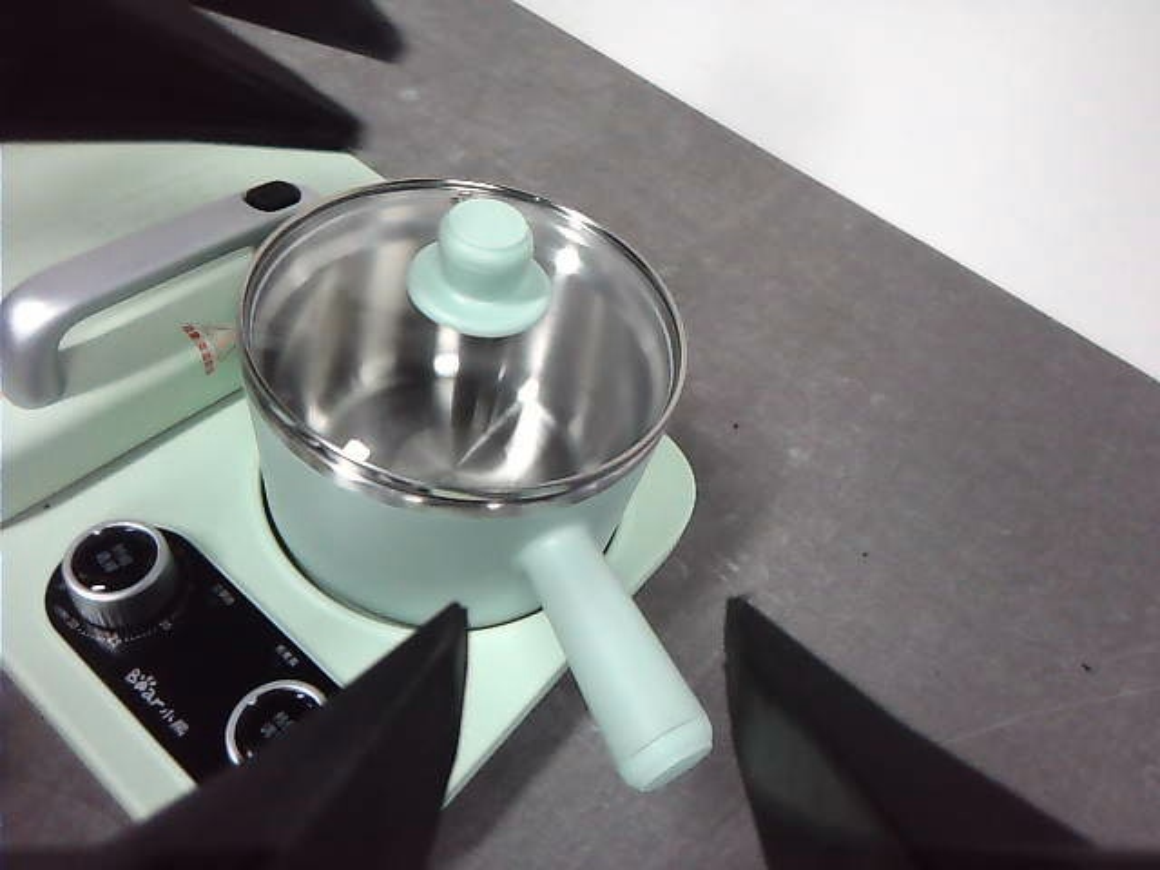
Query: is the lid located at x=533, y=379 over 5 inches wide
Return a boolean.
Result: True
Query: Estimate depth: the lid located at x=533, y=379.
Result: 13.0 inches.
